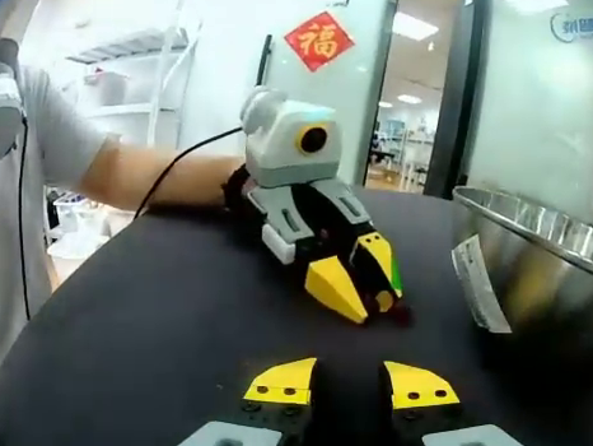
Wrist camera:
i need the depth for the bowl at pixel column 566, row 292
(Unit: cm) Roughly 5.9 cm.
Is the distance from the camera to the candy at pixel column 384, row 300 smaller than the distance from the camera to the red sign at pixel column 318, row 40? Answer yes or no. yes
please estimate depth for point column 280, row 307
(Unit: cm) Its depth is about 16.6 cm.
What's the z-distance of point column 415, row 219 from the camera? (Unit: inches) 15.7 in from the camera.
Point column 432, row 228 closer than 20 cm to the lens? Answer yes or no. no
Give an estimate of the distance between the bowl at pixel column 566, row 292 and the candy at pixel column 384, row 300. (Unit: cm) Around 12.0 cm, point to point.
